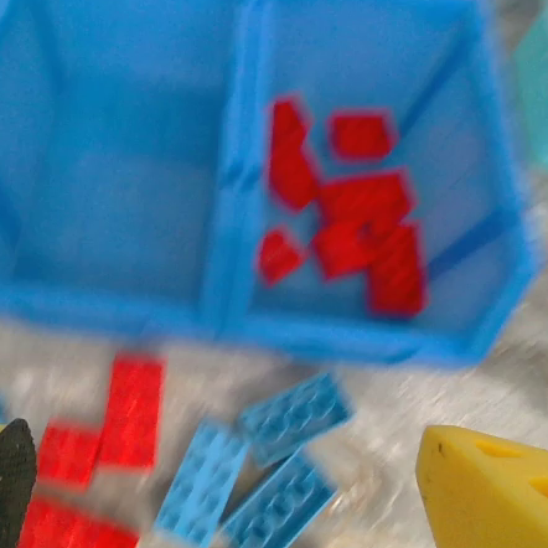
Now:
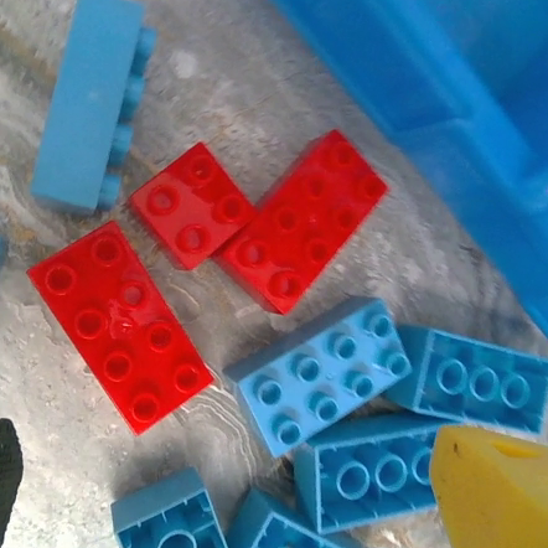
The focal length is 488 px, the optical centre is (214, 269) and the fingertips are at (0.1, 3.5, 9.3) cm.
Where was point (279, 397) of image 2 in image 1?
[179, 518]
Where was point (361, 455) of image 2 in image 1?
[254, 513]
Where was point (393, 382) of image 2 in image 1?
[243, 456]
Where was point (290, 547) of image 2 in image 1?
out of view
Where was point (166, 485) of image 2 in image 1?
out of view
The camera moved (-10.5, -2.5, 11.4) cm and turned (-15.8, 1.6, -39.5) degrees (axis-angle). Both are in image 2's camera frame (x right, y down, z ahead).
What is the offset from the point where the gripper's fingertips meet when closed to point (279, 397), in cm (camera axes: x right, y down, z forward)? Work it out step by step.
Match in image 1: (179, 518)
Lens distortion: small
Corrected for the turn = (179, 518) rotated by (15.8, -1.6, 39.5) degrees = (73, 301)
Disparity in x = 73 - 279 = -206 px
Pixels from centre = 73 - 214 = -141 px
Depth = (focal length * move right - pixels from centre * move ahead) / disparity = (488 * (-10.5) - (-141) * 11.4) / (-206) = (-5124 - (-1607.4)) / (-206) = -3516.6 / (-206) = 17.1 cm
Right of the camera = (x - centre x) * depth / focal length = (279 - 214) * 17.1 / 488 = 2.3 cm
Down from the camera = (y - centre y) * depth / focal length = (397 - 269) * 17.1 / 488 = 4.5 cm
Offset = (right, down, depth) - fingertips = (2.3, 4.5, 17.1) - (0.1, 3.5, 9.3) = (2.2, 1.0, 7.8) cm
Between the fingers? no
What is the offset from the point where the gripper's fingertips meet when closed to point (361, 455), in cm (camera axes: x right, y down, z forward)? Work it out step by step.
Match in image 1: (254, 513)
Lens distortion: small
Corrected for the turn = (254, 513) rotated by (15.8, -1.6, 39.5) degrees = (131, 340)
Disparity in x = 131 - 361 = -230 px
Pixels from centre = 131 - 214 = -83 px
Depth = (focal length * move right - pixels from centre * move ahead) / disparity = (488 * (-10.5) - (-83) * 11.4) / (-230) = (-5124 - (-946.2)) / (-230) = -4177.8 / (-230) = 18.2 cm
Right of the camera = (x - centre x) * depth / focal length = (361 - 214) * 18.2 / 488 = 5.5 cm
Down from the camera = (y - centre y) * depth / focal length = (455 - 269) * 18.2 / 488 = 6.9 cm
Offset = (right, down, depth) - fingertips = (5.5, 6.9, 18.2) - (0.1, 3.5, 9.3) = (5.4, 3.4, 8.9) cm
Between the fingers? no
